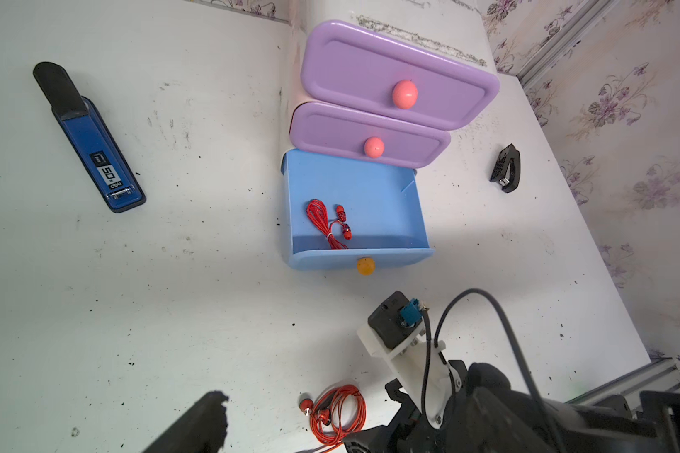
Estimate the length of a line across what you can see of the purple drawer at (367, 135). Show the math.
Actual size ≈ 19.3 cm
Opposite edges: (291, 122), (443, 149)
Size in the image = √((443 - 291)² + (149 - 122)²) = 154 px
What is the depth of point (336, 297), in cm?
37.8
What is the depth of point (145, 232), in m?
0.33
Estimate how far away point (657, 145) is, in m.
0.59
